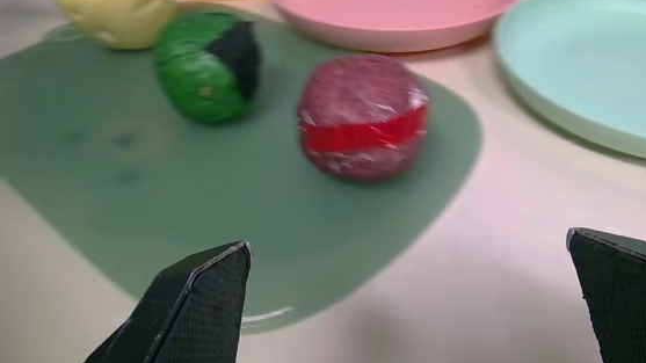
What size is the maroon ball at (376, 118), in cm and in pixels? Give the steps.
Physical span ≈ 5.7 cm
Opposite edges: (297, 111), (426, 123)
Apparent span = √((426 - 297)² + (123 - 111)²) = 130 px
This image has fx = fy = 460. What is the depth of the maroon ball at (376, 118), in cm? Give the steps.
Depth = focal length × physical span / apparent span = 460 × 5.7 / 130 = 20.2 cm
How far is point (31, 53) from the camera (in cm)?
32.7
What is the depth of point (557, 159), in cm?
23.9
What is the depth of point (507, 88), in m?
0.286
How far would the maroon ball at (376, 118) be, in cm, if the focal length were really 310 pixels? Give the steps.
Depth = focal length × physical span / apparent span = 310 × 5.7 / 130 = 13.6 cm
